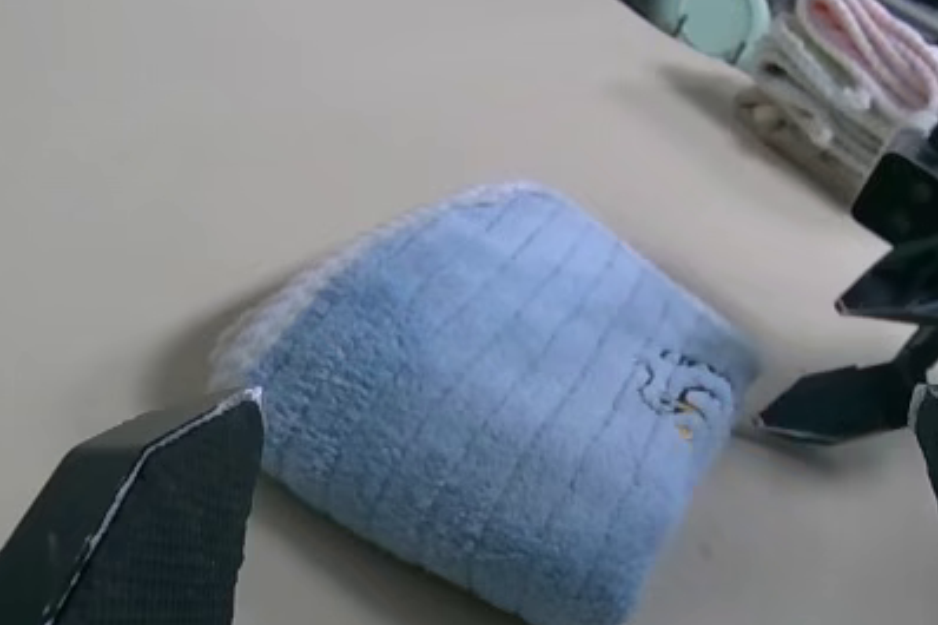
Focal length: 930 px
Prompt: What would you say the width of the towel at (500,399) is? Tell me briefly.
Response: The towel at (500,399): about 114 millimeters.

